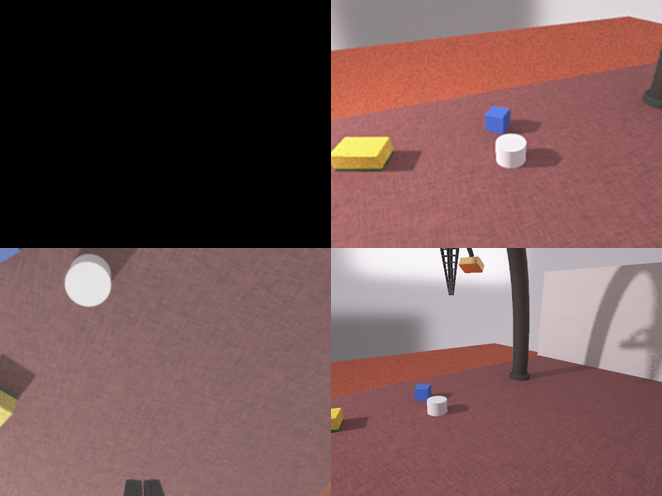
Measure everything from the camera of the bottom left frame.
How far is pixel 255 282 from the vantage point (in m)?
0.43

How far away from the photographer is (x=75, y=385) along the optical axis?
0.48 m

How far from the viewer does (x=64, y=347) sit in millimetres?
438

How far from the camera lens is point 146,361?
47.3 cm

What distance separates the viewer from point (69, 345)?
1.435 ft

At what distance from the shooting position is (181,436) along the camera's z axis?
1.892 ft

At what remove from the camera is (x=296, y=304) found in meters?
0.46

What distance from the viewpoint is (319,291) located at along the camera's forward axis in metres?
0.45
